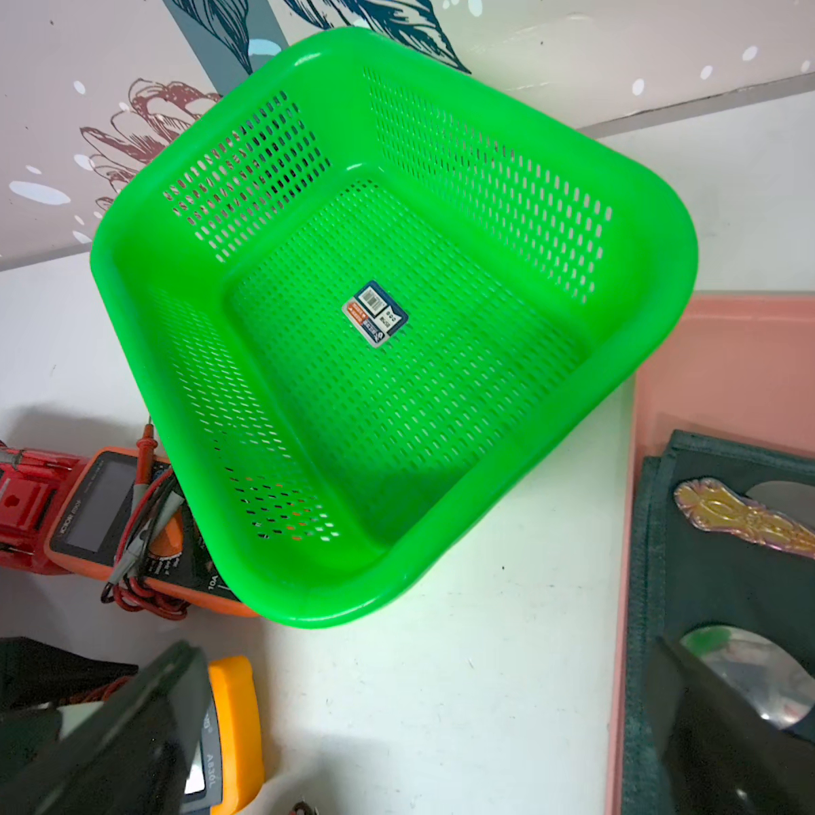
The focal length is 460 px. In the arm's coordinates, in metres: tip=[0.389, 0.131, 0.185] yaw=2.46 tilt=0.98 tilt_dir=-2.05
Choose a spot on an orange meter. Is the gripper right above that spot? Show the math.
Orange meter: at (120, 509)
Where the gripper would land: (514, 664)
Error right in the picture ≈ -0.252 m
Error up in the picture ≈ 0.083 m
Picture right, in the arm's axes = (cos(yaw), sin(yaw)) = (cos(2.46), sin(2.46)) = (-0.777, 0.630)
Picture up, in the arm's axes = (-sin(yaw), cos(yaw)) = (-0.630, -0.777)
Move = error right × picture right + error up × picture up = -0.252 × (-0.777, 0.630) + 0.083 × (-0.630, -0.777) = (0.144, -0.223) m
Goal = tip + move = (0.389, 0.131) + (0.144, -0.223) = (0.533, -0.092) m
Length of the move = √(0.144² + (-0.223)²) = 0.265 m
Lined up (within 0.02 m)? 0.265 ≥ 0.02, so no
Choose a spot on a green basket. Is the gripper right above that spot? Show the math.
Green basket: at (494, 183)
Where the gripper would land: (514, 664)
Error right in the picture ≈ 0.015 m (measured in the arm's xy plane; from this camera angle, the point appears left of the landing spot)
Error up in the picture ≈ 0.264 m
Picture right, in the arm's axes = (cos(yaw), sin(yaw)) = (cos(2.46), sin(2.46)) = (-0.777, 0.630)
Picture up, in the arm's axes = (-sin(yaw), cos(yaw)) = (-0.630, -0.777)
Move = error right × picture right + error up × picture up = 0.015 × (-0.777, 0.630) + 0.264 × (-0.630, -0.777) = (-0.178, -0.196) m
Goal = tip + move = (0.389, 0.131) + (-0.178, -0.196) = (0.211, -0.065) m
Length of the move = √((-0.178)² + (-0.196)²) = 0.265 m
Lined up (within 0.02 m)? 0.265 ≥ 0.02, so no
